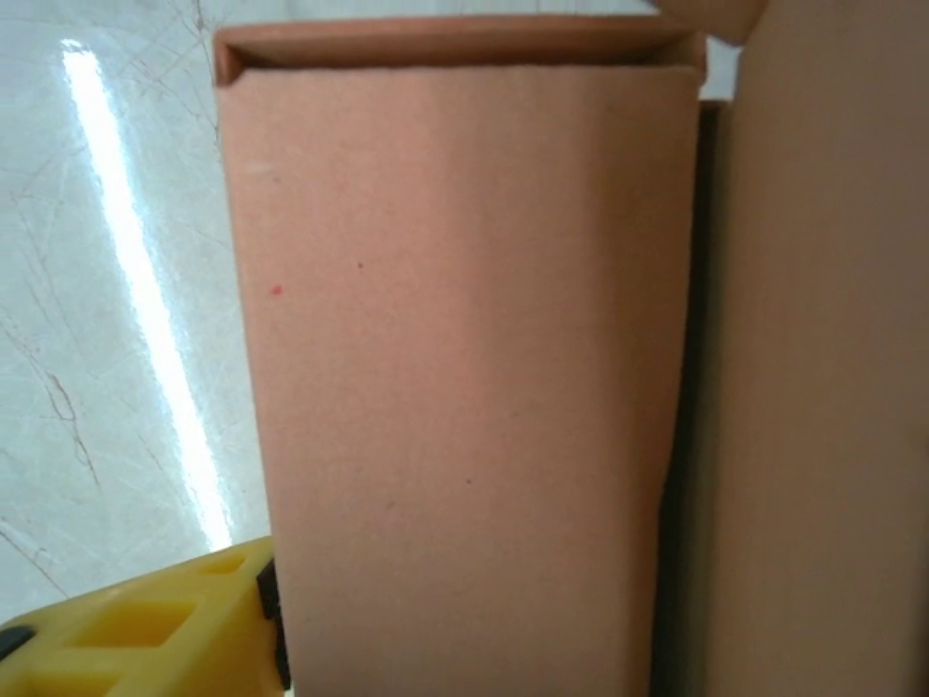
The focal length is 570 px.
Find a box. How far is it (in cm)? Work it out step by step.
Location: (462, 192)
Endpoints: (250, 357), (680, 357)
Size in the image = 680 - 250 = 430 px
Actual size ≈ 4.2 cm
Distance from the camera = focal length × actual size / size in the image = 570 × 4.2 / 430 = 5.6 cm
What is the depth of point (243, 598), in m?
0.069
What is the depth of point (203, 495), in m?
0.159
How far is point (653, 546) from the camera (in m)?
0.062
